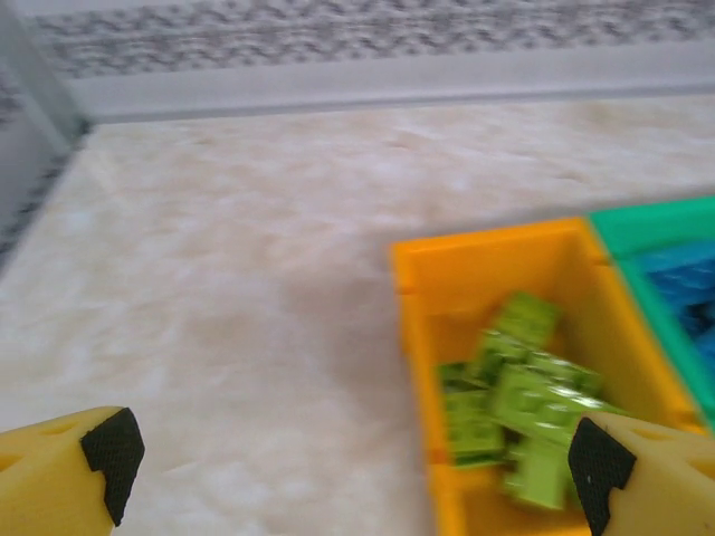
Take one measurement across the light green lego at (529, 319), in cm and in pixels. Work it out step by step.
Real size ≈ 3.4 cm
Opposite edges: (504, 307), (553, 331)
Size in the image = sqrt((553 - 504)^2 + (331 - 307)^2) = 55 px
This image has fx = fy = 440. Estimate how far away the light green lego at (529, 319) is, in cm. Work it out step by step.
Depth = focal length * real size / size in the image = 440 * 3.4 / 55 = 27.2 cm
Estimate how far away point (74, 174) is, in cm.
46.9
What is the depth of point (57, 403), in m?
0.314
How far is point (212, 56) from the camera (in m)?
0.477
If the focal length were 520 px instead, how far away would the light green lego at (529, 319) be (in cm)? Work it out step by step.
Depth = focal length * real size / size in the image = 520 * 3.4 / 55 = 32.1 cm
